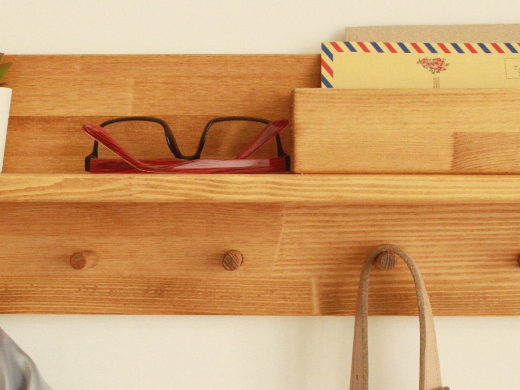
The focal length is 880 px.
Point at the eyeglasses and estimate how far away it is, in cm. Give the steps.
Position in the image: (187, 159)
Edge pixels: (87, 156), (281, 151)
Size in pixels = √((281 − 87)² + (156 − 151)²) = 194 px
Physical size ≈ 13.2 cm
Depth = focal length × physical size / size in pixels = 880 × 13.2 / 194 = 59.9 cm
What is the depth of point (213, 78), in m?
0.657
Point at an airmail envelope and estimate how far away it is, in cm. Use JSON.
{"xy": [431, 63], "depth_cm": 62.6}
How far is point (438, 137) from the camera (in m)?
0.582
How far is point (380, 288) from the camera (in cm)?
65.4
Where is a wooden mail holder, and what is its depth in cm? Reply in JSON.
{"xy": [266, 229], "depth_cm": 65.3}
